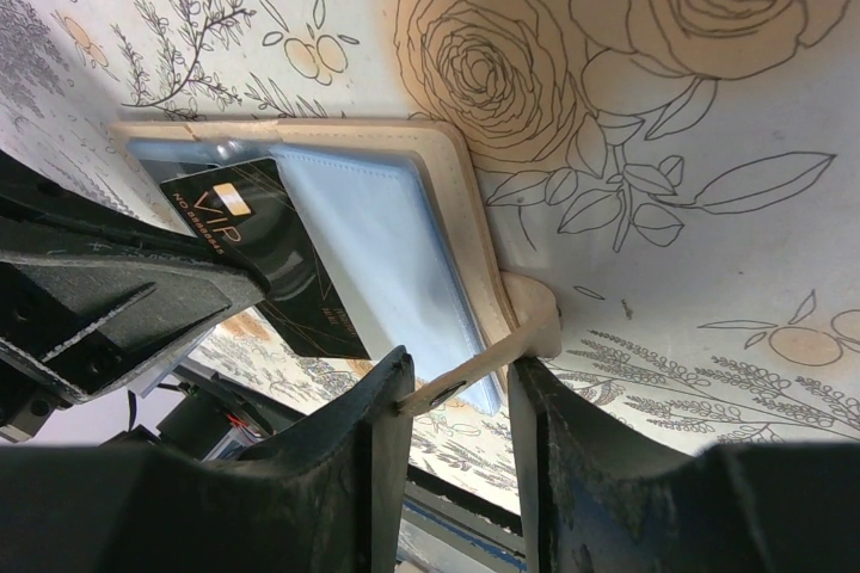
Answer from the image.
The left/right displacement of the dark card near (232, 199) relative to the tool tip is 7.4 centimeters to the left.
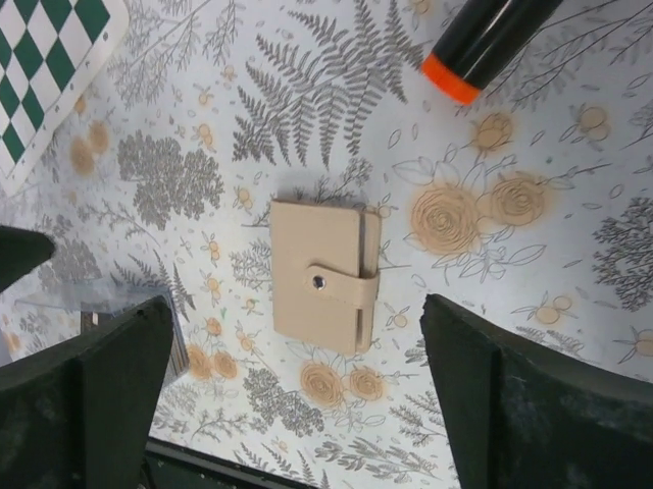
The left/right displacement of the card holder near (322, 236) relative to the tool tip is 1.7 centimeters to the right.
